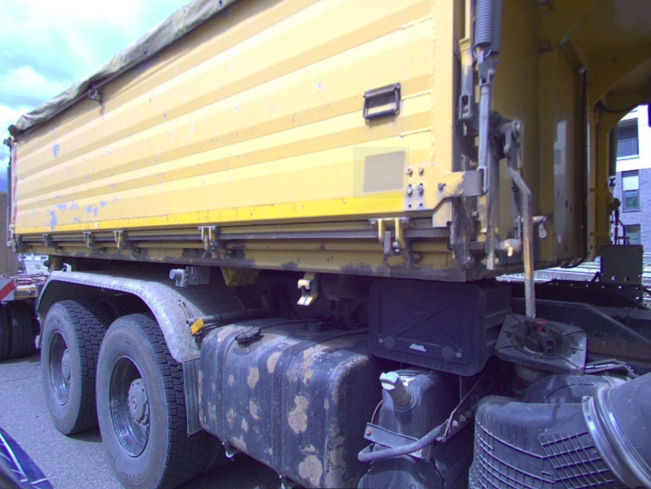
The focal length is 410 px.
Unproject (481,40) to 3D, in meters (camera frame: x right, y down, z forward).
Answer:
(0.39, -0.50, 1.02)

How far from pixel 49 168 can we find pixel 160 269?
4.25ft

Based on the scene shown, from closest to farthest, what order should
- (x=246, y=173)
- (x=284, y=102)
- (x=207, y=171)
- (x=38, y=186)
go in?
(x=284, y=102) < (x=246, y=173) < (x=207, y=171) < (x=38, y=186)

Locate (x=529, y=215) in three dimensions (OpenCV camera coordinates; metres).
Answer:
(0.61, -0.08, 1.22)

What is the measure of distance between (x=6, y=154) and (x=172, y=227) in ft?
10.1

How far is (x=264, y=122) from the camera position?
1.52 meters

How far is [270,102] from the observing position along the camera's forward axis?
147cm

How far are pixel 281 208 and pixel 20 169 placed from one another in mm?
3474

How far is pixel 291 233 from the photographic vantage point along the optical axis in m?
1.51

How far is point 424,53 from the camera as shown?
43.9 inches

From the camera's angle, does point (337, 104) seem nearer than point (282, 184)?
Yes

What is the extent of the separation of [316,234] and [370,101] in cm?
48

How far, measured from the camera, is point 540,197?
122 cm

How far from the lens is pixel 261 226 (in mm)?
1590

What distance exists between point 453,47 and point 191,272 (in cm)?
218

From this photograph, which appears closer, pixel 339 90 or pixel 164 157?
pixel 339 90

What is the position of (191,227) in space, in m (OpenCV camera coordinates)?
(-0.80, -0.10, 2.42)

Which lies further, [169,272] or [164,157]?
[169,272]

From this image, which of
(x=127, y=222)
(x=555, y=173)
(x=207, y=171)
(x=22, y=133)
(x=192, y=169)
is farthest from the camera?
(x=22, y=133)

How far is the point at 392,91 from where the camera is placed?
3.97 feet

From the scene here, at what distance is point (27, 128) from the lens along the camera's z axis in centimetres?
383

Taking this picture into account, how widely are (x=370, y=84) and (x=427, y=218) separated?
46cm

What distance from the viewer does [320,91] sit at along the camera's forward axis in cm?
142
